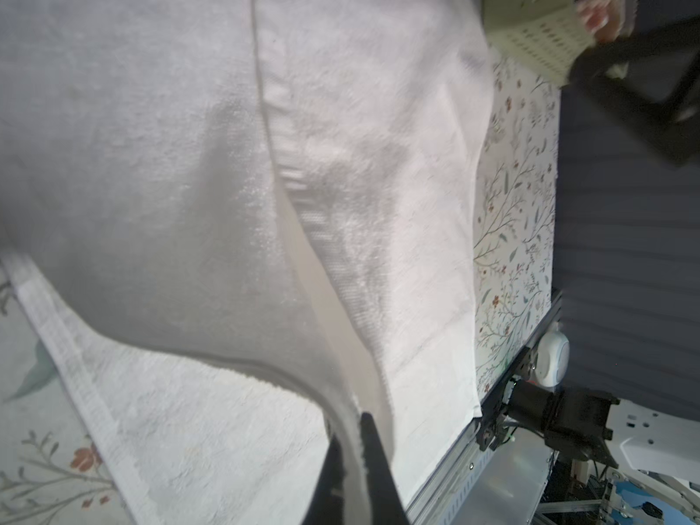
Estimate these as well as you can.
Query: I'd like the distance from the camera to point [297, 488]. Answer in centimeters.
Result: I'd say 22.9 cm.
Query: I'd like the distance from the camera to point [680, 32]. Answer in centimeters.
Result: I'd say 14.7 cm.
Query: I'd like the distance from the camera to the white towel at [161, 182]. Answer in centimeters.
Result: I'd say 13.9 cm.
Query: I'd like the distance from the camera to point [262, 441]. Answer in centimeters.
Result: I'd say 20.2 cm.
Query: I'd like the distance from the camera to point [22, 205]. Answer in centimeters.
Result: I'd say 11.5 cm.
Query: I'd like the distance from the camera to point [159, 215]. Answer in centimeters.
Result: I'd say 13.9 cm.
